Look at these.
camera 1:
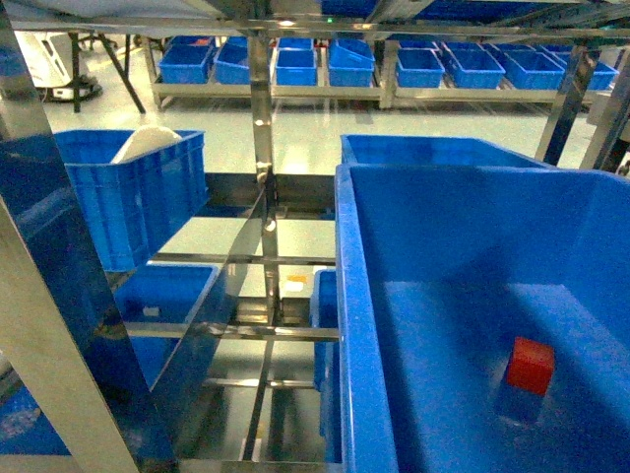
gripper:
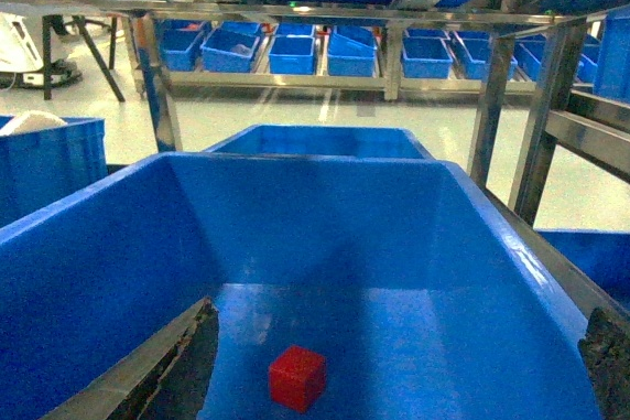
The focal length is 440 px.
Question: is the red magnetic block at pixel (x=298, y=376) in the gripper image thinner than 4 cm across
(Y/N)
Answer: N.

